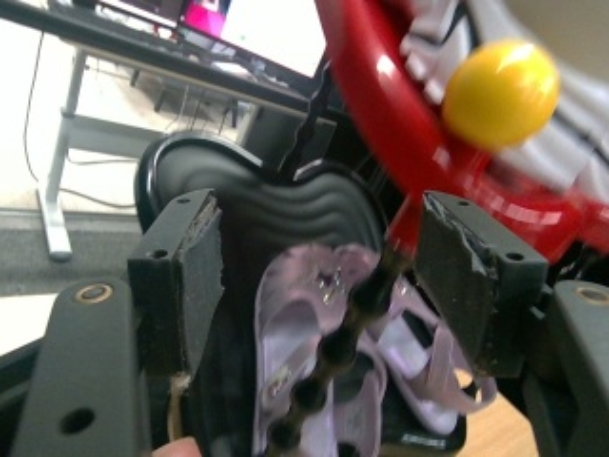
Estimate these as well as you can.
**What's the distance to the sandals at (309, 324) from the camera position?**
28 centimetres

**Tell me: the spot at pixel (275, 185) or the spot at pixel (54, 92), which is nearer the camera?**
the spot at pixel (275, 185)

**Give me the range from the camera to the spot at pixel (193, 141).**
34 centimetres

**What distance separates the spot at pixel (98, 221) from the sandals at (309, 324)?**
163 centimetres

